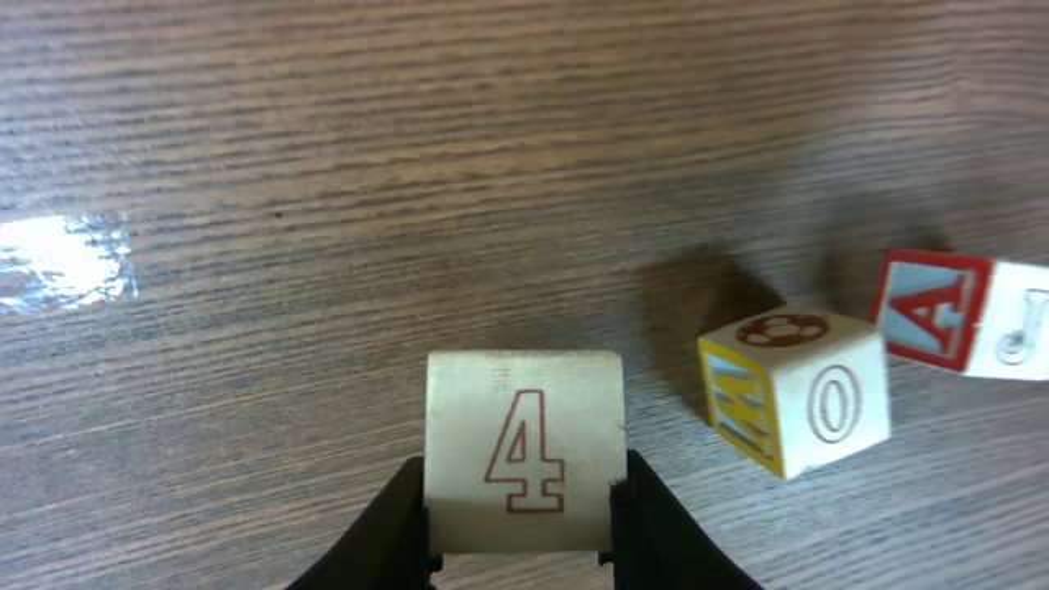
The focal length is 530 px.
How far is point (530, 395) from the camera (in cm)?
8.4
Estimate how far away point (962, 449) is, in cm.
17.6
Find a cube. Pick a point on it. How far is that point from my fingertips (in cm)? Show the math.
Where the fingertips would meet: pixel (519, 484), depth ≈ 9.5 cm
Cube: pixel (795, 379), depth ≈ 11.6 cm
Ahead = object depth - fingertip depth = 11.6 - 9.5 = 2.1 cm
Right of the fingertips ≈ 6.0 cm
Down from the fingertips ≈ -1.5 cm
Straight-line distance = sqrt(ahead^2 + right^2 + down^2) = sqrt(2.1^2 + 6.0^2 + (-1.5)^2) = 6.5 cm
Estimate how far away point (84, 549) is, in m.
0.12
